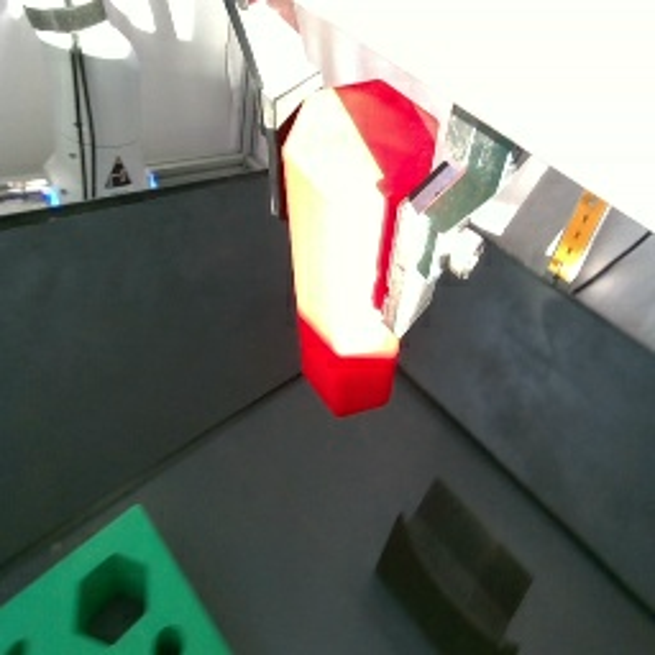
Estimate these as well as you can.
Operator: Tell me the distance from the camera to the point at [628, 556]. (Unit: cm)
Robot: About 46.4cm
Operator: I'm trying to tell which is farther from the camera, the point at [410, 136] or the point at [157, 479].
Robot: The point at [157, 479]
Operator: From the camera, how far is the point at [530, 93] in cm?
Robot: About 6.9cm
Operator: Next: depth of the point at [259, 305] minus depth of the point at [379, 351]. (Unit: cm)
Robot: About 36.6cm
